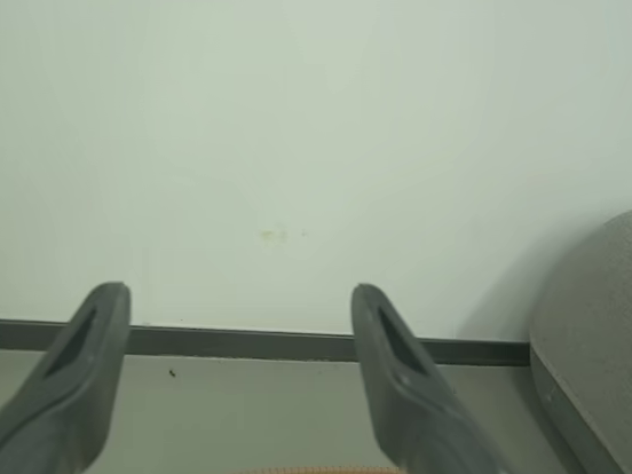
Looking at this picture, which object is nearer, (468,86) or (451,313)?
(468,86)

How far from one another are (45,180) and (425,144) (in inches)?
17.02

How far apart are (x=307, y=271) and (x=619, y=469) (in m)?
0.408

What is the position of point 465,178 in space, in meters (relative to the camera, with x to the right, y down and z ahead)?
(0.177, -0.069, 0.699)

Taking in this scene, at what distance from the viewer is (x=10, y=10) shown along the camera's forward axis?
0.504 m

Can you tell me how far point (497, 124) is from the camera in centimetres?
67.0

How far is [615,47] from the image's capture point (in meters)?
0.648

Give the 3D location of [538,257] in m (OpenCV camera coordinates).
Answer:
(0.296, 0.029, 0.785)

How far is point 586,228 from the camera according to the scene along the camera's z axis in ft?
2.530

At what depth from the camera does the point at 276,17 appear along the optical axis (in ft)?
1.850

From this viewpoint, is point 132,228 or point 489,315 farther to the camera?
point 489,315

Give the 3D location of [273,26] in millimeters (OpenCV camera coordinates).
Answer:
(-43, -208, 567)

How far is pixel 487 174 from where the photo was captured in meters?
0.703

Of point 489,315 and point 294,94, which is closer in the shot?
point 294,94

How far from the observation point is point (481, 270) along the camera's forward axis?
781mm

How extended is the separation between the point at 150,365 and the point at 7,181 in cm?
30.1

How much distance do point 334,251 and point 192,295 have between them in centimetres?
19.2

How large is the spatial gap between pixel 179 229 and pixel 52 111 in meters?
0.193

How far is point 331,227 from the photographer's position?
0.698 m

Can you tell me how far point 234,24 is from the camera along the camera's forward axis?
1.827 ft

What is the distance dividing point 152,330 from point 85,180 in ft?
0.748
